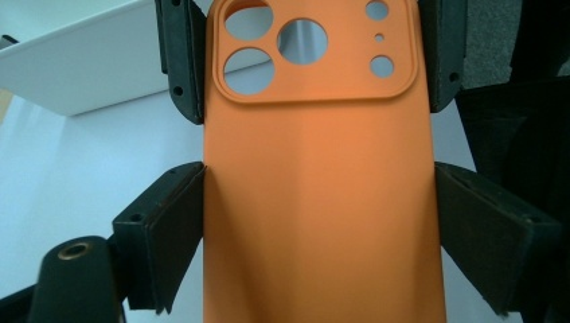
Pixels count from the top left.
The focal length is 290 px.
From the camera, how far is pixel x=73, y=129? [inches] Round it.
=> 13 in
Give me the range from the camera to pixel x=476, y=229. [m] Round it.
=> 0.07 m
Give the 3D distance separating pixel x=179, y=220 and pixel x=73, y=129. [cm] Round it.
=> 32 cm
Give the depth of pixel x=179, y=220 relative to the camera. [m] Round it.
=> 0.07 m
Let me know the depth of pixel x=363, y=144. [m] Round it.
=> 0.10 m
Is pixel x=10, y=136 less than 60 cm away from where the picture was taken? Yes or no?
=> yes
